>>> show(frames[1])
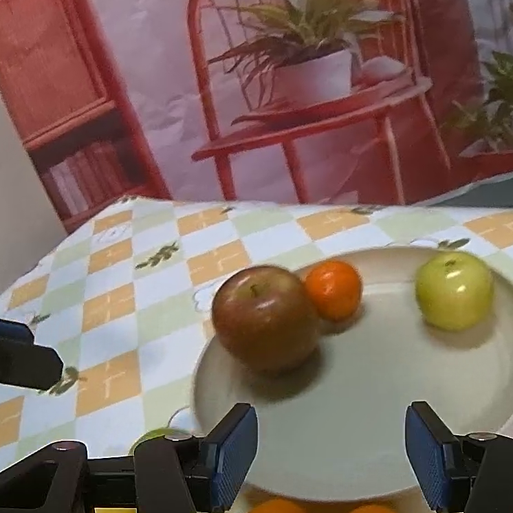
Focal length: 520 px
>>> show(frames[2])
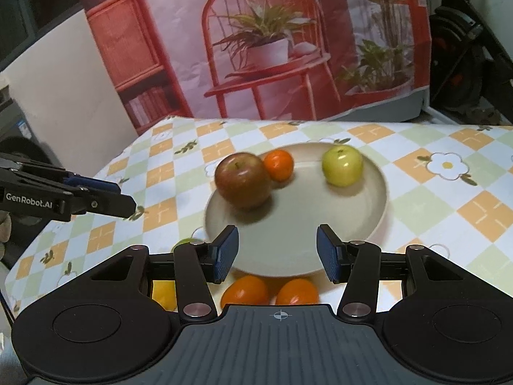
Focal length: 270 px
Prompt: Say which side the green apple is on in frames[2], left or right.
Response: right

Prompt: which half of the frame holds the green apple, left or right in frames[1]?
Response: right

